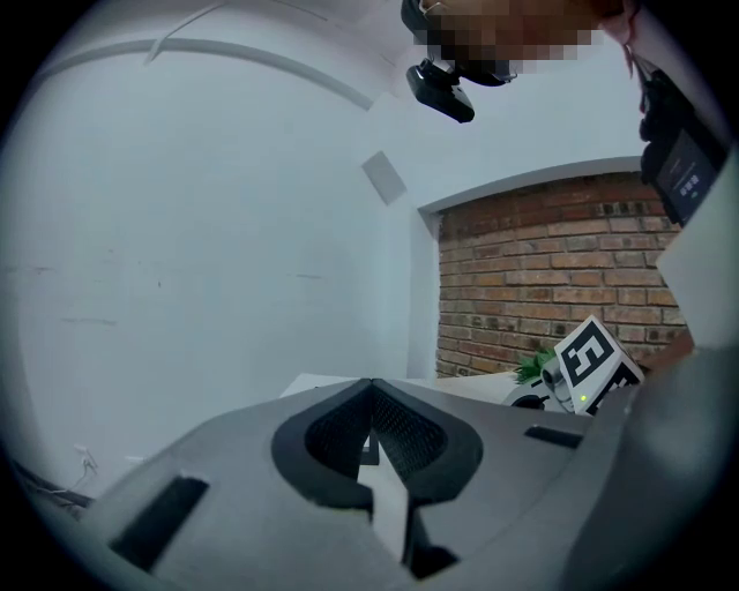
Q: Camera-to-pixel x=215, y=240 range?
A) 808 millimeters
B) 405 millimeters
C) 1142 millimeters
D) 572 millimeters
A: B
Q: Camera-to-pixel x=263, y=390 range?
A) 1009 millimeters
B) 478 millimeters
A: B
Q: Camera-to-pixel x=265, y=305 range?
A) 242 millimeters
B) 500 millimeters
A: B
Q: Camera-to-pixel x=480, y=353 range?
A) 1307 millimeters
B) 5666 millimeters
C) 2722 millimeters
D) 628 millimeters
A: D
